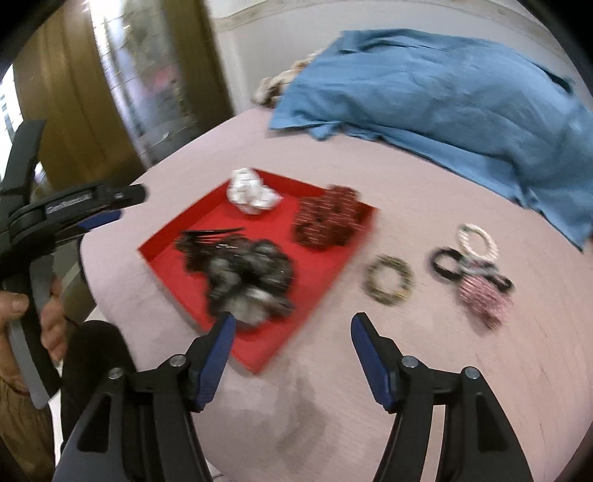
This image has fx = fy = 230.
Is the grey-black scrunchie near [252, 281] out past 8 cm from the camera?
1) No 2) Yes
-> 2) Yes
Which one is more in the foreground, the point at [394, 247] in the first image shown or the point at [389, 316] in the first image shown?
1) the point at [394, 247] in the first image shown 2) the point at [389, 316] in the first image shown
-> 2) the point at [389, 316] in the first image shown
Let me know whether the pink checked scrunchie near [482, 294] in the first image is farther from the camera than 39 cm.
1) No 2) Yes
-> 1) No
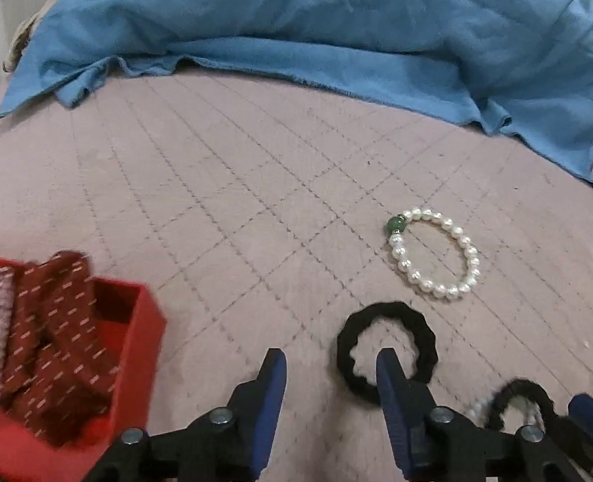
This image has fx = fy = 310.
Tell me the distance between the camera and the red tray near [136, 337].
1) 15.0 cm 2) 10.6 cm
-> 2) 10.6 cm
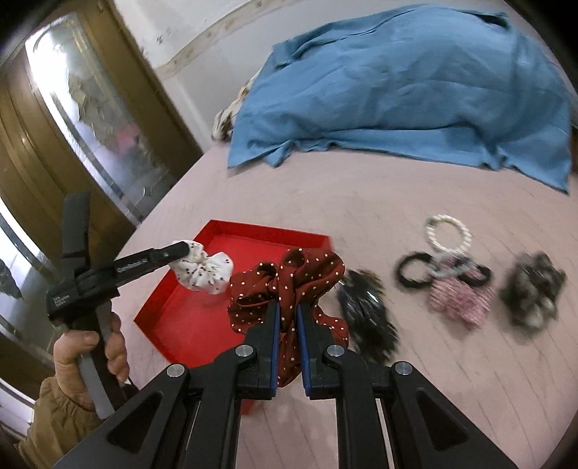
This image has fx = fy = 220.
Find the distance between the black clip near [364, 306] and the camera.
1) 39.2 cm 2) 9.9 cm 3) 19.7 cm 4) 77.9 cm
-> 3) 19.7 cm
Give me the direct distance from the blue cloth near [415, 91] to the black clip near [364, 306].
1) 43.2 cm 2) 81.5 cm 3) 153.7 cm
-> 1) 43.2 cm
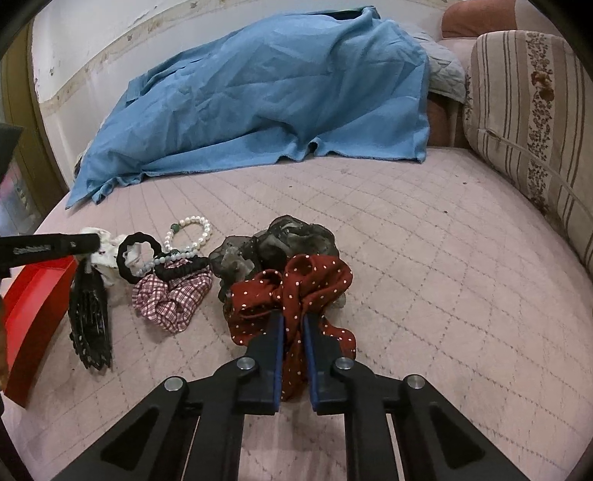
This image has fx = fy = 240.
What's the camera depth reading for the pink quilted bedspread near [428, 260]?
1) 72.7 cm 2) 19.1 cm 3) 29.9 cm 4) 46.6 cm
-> 2) 19.1 cm
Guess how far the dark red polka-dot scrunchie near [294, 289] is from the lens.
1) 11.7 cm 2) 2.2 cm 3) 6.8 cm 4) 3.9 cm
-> 1) 11.7 cm
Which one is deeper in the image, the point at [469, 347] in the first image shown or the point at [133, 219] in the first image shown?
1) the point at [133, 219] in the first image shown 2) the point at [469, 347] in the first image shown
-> 1) the point at [133, 219] in the first image shown
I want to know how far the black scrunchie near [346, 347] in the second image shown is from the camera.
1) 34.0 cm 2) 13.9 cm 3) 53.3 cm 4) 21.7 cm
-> 2) 13.9 cm
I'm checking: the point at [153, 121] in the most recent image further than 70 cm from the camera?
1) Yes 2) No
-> 2) No
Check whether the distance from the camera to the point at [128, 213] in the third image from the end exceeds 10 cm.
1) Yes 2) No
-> 1) Yes
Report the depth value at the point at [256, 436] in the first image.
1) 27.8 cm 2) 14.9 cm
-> 2) 14.9 cm
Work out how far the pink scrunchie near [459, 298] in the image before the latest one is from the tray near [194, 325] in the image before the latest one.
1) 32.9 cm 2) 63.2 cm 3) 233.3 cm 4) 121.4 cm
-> 1) 32.9 cm
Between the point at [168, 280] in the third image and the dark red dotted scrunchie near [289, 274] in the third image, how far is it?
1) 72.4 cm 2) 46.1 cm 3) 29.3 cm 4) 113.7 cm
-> 3) 29.3 cm
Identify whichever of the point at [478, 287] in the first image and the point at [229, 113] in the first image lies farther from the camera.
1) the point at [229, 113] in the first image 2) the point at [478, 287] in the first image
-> 1) the point at [229, 113] in the first image
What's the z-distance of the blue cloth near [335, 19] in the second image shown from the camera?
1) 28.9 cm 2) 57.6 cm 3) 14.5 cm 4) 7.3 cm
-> 1) 28.9 cm
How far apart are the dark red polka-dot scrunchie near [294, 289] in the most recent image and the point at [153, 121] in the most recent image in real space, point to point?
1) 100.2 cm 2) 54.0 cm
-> 2) 54.0 cm
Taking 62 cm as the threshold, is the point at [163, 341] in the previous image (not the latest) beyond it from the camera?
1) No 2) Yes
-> 1) No
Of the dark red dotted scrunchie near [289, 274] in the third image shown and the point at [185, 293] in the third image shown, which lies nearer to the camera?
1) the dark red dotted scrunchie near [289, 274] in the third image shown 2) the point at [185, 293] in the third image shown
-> 1) the dark red dotted scrunchie near [289, 274] in the third image shown
